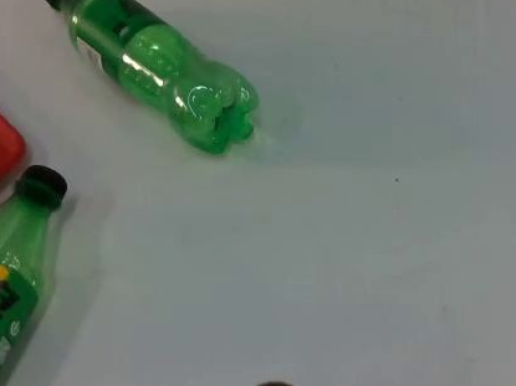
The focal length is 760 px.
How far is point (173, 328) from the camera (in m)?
0.459
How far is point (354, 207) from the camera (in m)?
0.517
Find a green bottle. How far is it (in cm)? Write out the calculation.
Position in the image: (139, 50)
Edges: (125, 88), (169, 26)
Apparent size = √((169 − 125)² + (88 − 26)²) = 76 px
Actual size ≈ 5.6 cm
Distance from the camera = focal length × actual size / apparent size = 760 × 5.6 / 76 = 56.0 cm
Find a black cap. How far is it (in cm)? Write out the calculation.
Position in the image: (40, 185)
Edges: (21, 175), (63, 196)
Apparent size = √((63 − 21)² + (196 − 175)²) = 47 px
Actual size ≈ 2.9 cm
Distance from the camera = focal length × actual size / apparent size = 760 × 2.9 / 47 = 46.9 cm
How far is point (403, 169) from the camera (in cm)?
53.9
